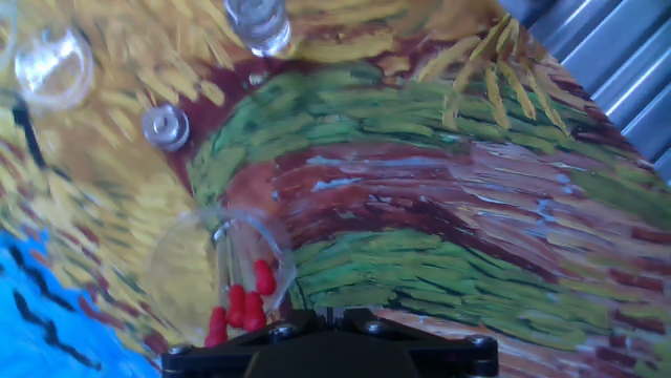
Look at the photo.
With col = 1 - int(2 * x / width), which index would the cap at x=166, y=125 get, column 1 or column 0?

column 1

A puck slides from the cap at x=166, y=125 horizontally toward the right border of the image. Will it go over the image's central vertical line?

yes

